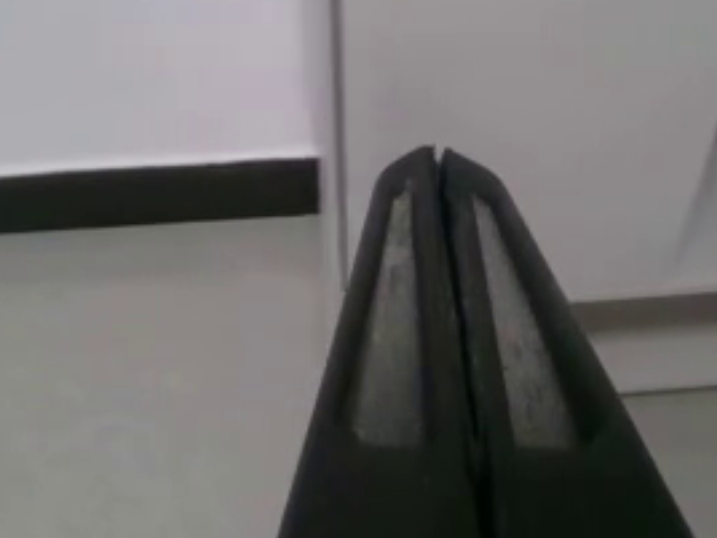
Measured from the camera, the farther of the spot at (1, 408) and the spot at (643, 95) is the spot at (1, 408).
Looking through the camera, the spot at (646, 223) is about 529 millimetres away.
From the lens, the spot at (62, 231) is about 752 millimetres away.
